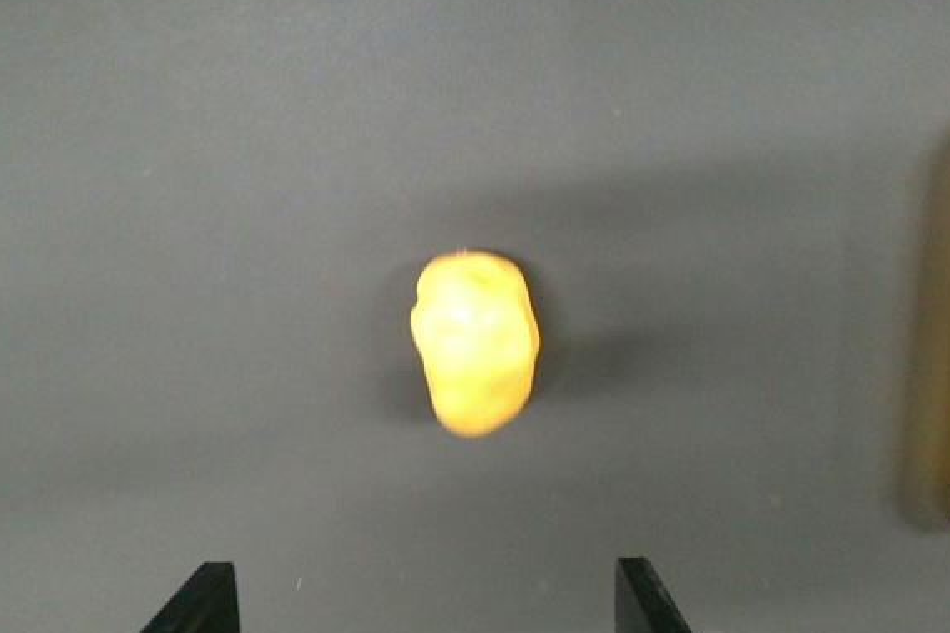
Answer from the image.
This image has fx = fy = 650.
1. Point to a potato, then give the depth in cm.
(475, 341), 30.7 cm
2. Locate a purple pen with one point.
I don't see a purple pen.
